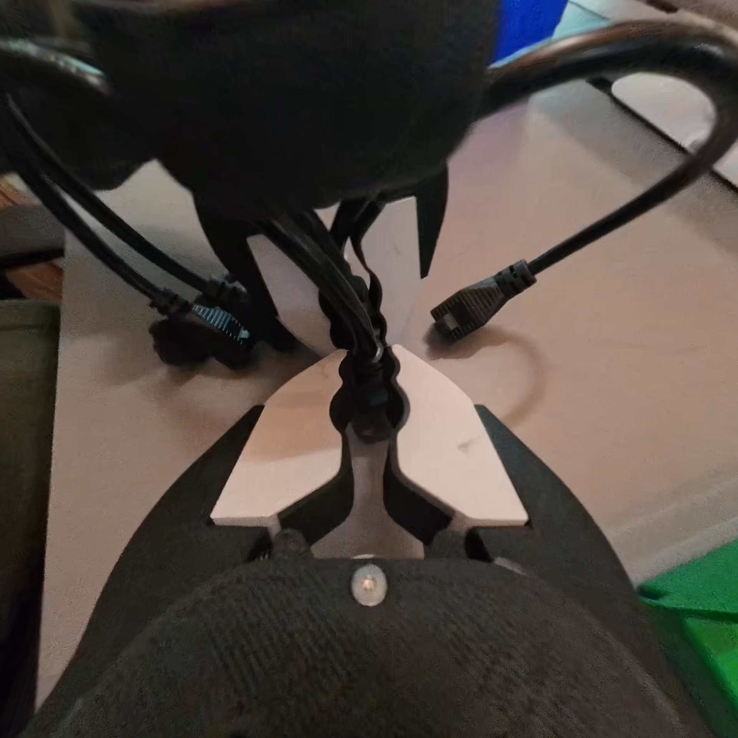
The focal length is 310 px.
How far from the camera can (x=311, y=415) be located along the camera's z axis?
90mm

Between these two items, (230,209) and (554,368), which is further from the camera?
(554,368)

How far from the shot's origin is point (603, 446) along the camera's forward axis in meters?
0.186

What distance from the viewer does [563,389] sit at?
20.3cm

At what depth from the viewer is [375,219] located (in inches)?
4.98

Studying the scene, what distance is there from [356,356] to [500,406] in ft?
0.379

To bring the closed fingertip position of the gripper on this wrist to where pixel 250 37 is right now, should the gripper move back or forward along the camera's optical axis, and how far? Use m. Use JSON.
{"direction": "back", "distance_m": 0.114}

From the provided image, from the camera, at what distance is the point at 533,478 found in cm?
7.2

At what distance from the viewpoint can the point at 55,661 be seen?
0.533 feet

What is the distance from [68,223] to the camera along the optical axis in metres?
0.124

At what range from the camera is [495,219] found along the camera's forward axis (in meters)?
0.272

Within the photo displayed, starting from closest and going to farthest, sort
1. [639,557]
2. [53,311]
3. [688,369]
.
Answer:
[639,557], [688,369], [53,311]

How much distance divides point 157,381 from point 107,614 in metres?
0.217

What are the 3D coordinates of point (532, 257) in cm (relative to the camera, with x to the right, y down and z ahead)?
(13.2, -9.0, 25.1)

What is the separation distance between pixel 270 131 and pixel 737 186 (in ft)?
1.330

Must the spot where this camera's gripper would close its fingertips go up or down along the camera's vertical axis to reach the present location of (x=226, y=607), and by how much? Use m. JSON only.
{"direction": "down", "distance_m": 0.044}

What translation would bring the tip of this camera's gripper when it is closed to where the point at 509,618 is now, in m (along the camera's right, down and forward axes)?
(0.021, 0.045, -0.098)

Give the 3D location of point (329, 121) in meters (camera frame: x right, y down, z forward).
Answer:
(-0.005, -0.029, 0.036)

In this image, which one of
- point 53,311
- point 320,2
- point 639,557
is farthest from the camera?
point 53,311

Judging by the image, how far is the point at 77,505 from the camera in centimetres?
19.7

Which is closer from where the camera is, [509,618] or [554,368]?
[509,618]

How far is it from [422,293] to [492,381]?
88 millimetres

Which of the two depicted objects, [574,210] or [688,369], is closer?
[688,369]

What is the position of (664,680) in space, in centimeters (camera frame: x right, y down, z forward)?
(4.2, 4.4, 4.4)

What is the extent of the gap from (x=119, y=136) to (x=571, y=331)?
0.284 meters

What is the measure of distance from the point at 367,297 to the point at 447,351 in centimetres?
8.3

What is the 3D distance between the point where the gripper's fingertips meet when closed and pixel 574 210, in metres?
0.252
